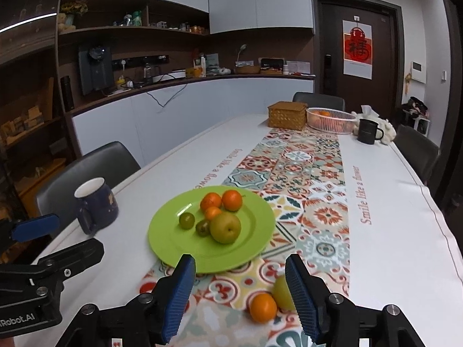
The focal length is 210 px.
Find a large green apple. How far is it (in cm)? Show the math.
Pixel: (225, 228)
Opposite edges: (225, 211), (225, 243)
Span in the image = 243 - 211 = 32 px
Actual span ~ 4.8 cm
Depth = focal length * actual span / span in the image = 210 * 4.8 / 32 = 31.5 cm
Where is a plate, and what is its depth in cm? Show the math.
Pixel: (169, 240)
Opposite edges: (148, 240), (274, 219)
Span in the image = sqrt((274 - 148)**2 + (240 - 219)**2) = 128 px
Actual span ~ 21.6 cm
Depth = focal length * actual span / span in the image = 210 * 21.6 / 128 = 35.4 cm
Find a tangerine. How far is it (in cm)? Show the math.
Pixel: (212, 199)
Opposite edges: (200, 203), (221, 198)
Span in the image = sqrt((221 - 200)**2 + (203 - 198)**2) = 22 px
Actual span ~ 3.9 cm
Depth = focal length * actual span / span in the image = 210 * 3.9 / 22 = 37.2 cm
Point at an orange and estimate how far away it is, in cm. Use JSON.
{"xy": [262, 308], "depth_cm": 21.0}
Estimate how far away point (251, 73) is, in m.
1.79
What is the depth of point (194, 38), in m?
1.67
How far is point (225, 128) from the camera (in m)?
0.91
